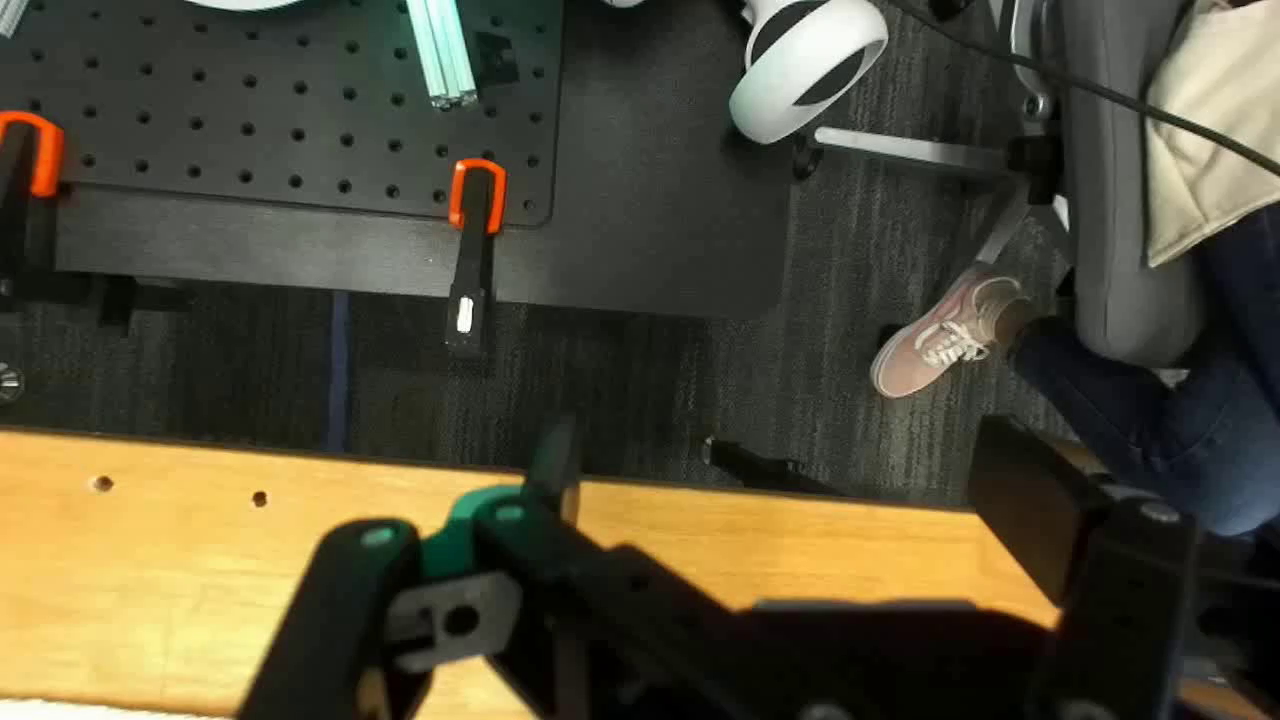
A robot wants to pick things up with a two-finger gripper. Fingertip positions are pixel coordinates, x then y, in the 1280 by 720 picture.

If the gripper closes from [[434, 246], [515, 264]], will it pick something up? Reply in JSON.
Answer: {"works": true}

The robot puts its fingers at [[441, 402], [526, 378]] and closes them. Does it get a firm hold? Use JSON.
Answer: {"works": false, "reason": "misses"}

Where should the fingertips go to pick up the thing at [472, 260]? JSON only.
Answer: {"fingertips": [[441, 253], [507, 261]]}

